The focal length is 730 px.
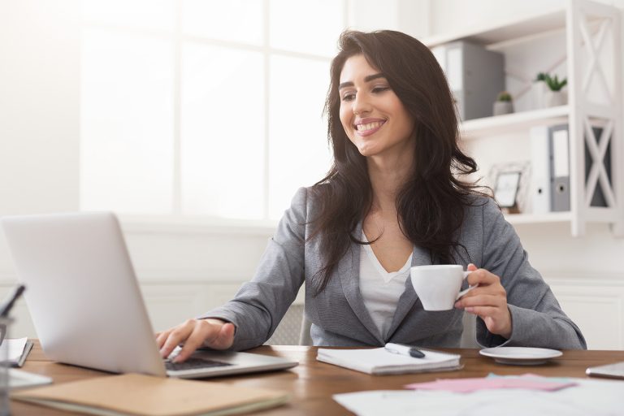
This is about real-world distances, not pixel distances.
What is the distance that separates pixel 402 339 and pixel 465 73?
6.02 feet

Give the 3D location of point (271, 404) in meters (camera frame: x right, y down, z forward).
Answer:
(-0.04, 0.22, 0.81)

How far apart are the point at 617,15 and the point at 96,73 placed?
6.95 ft

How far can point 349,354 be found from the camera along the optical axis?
116cm

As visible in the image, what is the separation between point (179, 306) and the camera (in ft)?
9.80

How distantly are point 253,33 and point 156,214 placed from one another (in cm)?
100

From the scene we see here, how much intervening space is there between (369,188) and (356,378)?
875mm

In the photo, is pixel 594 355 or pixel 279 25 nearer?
pixel 594 355

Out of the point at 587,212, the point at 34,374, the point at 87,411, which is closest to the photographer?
the point at 87,411

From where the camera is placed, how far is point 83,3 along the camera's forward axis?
9.92ft

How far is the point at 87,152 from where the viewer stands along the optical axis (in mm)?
3012

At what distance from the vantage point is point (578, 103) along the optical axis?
2725 millimetres

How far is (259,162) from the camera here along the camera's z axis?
3.49 metres

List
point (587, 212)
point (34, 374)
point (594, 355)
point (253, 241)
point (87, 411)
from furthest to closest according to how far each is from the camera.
point (253, 241)
point (587, 212)
point (594, 355)
point (34, 374)
point (87, 411)

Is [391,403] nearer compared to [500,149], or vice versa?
[391,403]

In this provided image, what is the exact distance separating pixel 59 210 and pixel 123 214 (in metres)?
0.37

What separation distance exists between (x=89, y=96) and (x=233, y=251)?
89cm

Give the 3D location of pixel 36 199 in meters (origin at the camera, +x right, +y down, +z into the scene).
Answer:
(-1.02, -0.03, 2.69)

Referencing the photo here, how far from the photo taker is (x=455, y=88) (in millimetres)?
3172

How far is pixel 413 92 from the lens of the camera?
176 centimetres

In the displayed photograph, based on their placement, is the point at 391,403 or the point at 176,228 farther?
the point at 176,228

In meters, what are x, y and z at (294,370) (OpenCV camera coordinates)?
(-0.03, 0.24, 1.10)

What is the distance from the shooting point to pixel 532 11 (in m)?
3.04
